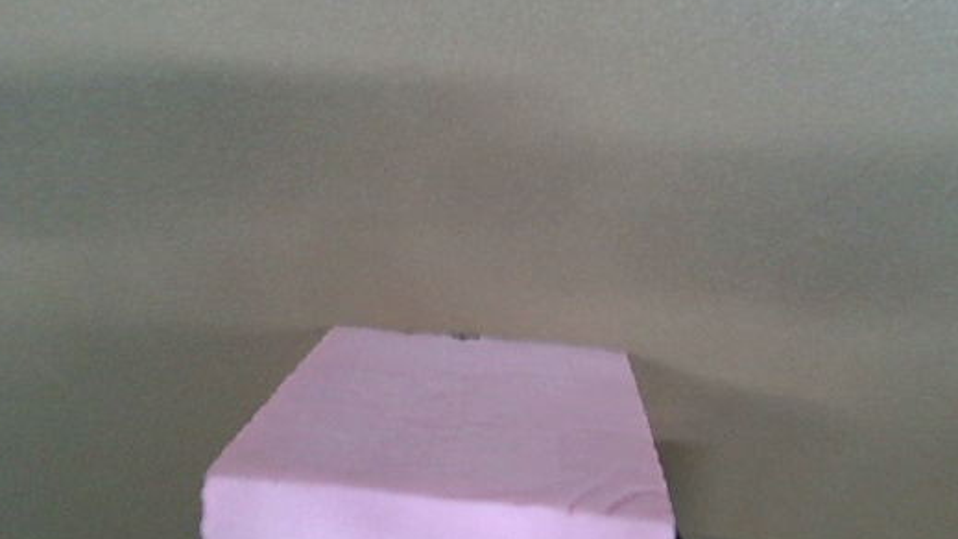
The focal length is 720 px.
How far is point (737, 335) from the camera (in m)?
0.147
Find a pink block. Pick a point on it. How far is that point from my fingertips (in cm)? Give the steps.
Where the fingertips would meet: at (459, 484), depth ≈ 16.4 cm
Pink block: at (434, 497), depth ≈ 9.6 cm
Forward = object depth - fingertip depth = 9.6 - 16.4 = -6.8 cm
Right of the fingertips ≈ 0.1 cm
Down from the fingertips ≈ -2.3 cm
Distance = √(forward² + right² + down²) = √((-6.8)² + 0.1² + (-2.3)²) = 7.2 cm
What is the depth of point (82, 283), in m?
0.147
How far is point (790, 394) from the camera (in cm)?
15.1
